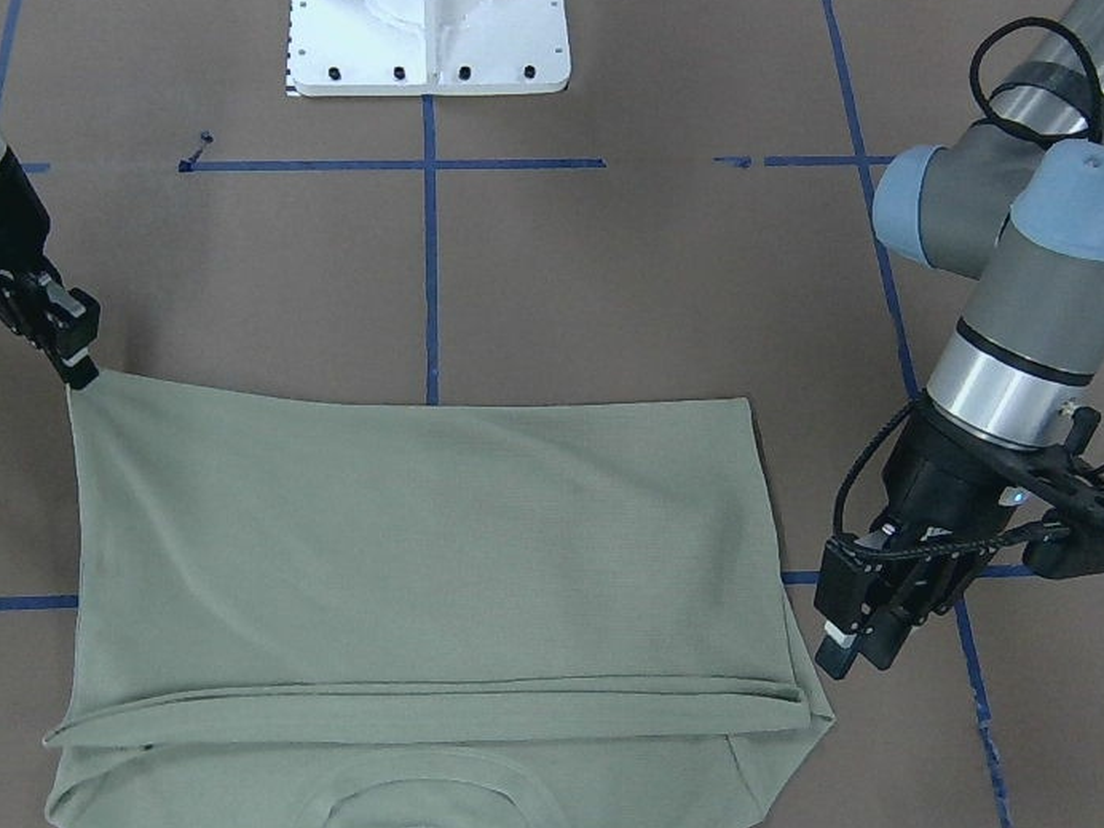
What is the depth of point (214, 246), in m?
0.957
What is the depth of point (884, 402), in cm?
91.9
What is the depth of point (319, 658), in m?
0.794
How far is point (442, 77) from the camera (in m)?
1.016
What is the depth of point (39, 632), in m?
0.809
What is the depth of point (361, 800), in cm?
75.9
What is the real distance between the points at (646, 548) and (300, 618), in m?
0.261
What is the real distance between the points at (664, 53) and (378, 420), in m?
0.479
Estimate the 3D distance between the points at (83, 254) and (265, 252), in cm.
15.2
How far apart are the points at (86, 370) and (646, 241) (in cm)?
47.9
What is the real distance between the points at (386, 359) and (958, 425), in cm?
47.2
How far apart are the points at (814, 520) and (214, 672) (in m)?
0.472
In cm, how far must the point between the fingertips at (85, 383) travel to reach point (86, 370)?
2.2
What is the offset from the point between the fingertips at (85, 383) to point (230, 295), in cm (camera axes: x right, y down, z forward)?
7.8, -8.1, 11.5
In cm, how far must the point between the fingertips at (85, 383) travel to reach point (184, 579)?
16.3
